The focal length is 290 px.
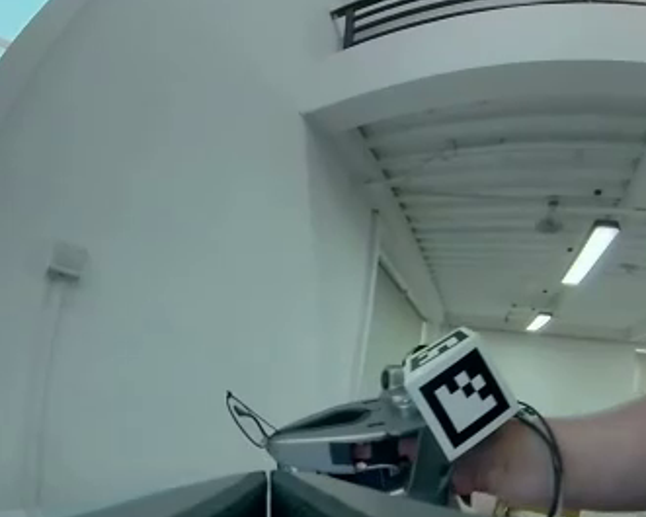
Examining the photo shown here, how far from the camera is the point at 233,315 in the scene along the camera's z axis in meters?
1.082

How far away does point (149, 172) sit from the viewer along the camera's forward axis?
81.8 centimetres

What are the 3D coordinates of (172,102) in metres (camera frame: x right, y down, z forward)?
(-0.485, -0.561, 0.911)

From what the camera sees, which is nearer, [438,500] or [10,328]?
[438,500]

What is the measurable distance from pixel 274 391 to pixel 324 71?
5.937 ft

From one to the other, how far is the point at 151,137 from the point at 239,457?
4.175 feet

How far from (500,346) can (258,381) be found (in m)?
5.258

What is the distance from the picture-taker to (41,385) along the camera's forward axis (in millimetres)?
465

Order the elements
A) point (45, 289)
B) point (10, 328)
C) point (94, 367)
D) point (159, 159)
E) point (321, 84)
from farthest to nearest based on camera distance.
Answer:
point (321, 84) > point (159, 159) > point (94, 367) > point (45, 289) > point (10, 328)

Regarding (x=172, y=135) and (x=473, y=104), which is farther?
(x=473, y=104)

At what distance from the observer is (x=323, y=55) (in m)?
1.757

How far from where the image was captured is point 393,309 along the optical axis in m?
3.598

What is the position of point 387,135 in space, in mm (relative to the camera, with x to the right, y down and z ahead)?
(477, -901, 2181)

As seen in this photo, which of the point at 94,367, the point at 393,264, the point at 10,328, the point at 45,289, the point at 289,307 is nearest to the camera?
the point at 10,328

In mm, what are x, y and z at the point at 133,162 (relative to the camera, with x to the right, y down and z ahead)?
(-544, -311, 774)

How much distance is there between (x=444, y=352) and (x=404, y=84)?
1.600 meters

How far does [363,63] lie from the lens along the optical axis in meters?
1.594

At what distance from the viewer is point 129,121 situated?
0.767 m

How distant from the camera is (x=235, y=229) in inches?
44.61

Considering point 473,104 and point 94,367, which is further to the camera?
point 473,104

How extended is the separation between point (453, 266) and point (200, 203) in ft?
11.547

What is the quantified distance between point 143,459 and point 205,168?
1.024 metres

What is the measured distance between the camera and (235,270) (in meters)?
1.117
